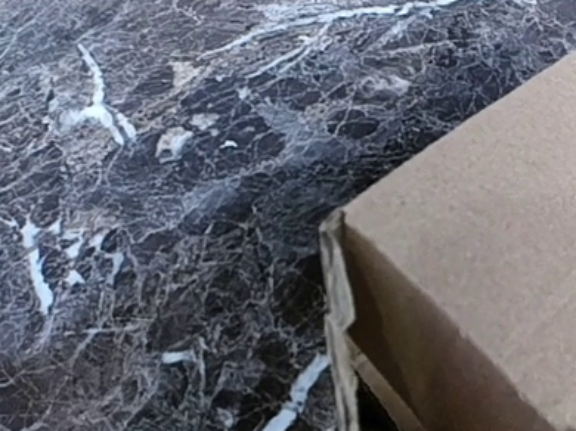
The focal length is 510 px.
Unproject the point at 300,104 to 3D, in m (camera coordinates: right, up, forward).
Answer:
(0.005, 0.044, 0.200)

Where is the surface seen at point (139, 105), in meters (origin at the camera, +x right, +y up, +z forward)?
(-0.062, 0.046, 0.204)

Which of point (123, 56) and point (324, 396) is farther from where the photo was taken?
point (123, 56)

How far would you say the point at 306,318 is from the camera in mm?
162

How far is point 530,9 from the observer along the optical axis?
0.739 ft

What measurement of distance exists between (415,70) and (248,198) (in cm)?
9.1

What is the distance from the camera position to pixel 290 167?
0.187 metres

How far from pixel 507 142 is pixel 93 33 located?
20.8 cm

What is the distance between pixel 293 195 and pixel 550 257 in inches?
4.48

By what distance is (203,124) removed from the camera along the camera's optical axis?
0.647 feet

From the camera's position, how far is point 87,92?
209 millimetres

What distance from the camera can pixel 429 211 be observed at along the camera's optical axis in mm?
83

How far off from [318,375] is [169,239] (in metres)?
0.070

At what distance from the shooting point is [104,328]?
6.44 inches

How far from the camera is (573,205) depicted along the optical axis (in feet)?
0.265

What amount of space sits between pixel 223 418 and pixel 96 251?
75mm

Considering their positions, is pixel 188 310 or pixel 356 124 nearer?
pixel 188 310

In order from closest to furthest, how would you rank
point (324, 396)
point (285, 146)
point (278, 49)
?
point (324, 396) → point (285, 146) → point (278, 49)

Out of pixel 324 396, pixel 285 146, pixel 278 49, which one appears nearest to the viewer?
pixel 324 396

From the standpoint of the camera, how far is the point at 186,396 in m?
0.153

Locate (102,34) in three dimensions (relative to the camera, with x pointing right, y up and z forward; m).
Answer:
(-0.090, 0.088, 0.225)

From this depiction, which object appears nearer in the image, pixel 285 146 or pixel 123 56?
pixel 285 146

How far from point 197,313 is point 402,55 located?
0.137 metres
